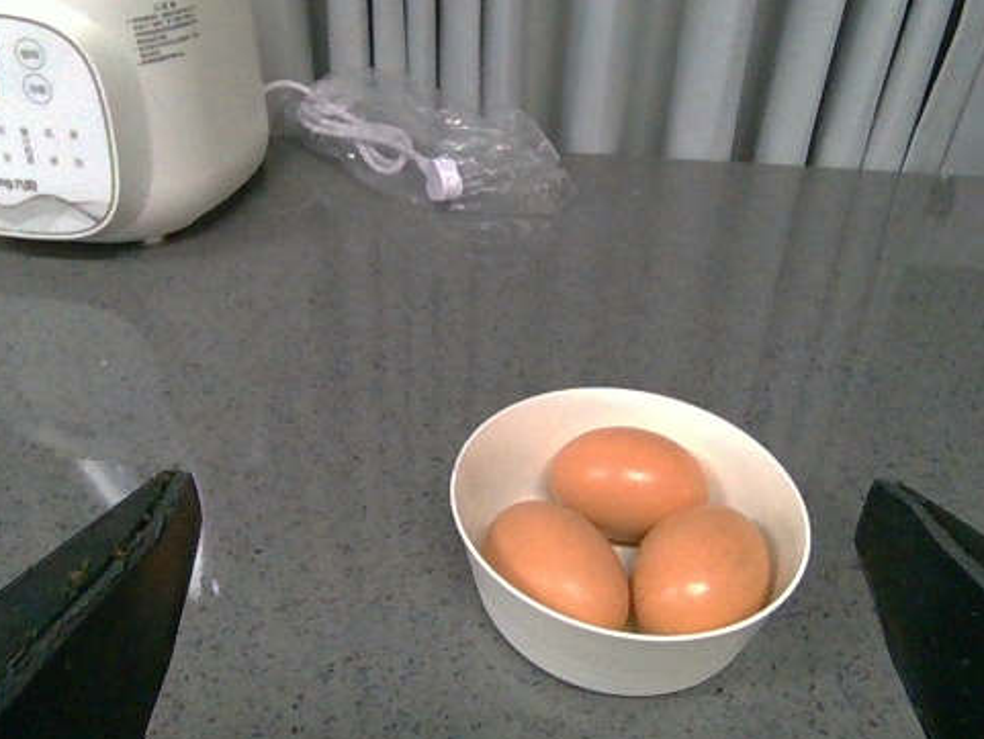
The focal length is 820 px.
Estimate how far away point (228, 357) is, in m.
0.420
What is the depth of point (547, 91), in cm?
71.2
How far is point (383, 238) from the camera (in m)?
0.546
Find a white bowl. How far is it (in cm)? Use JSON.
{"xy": [504, 457], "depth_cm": 30.6}
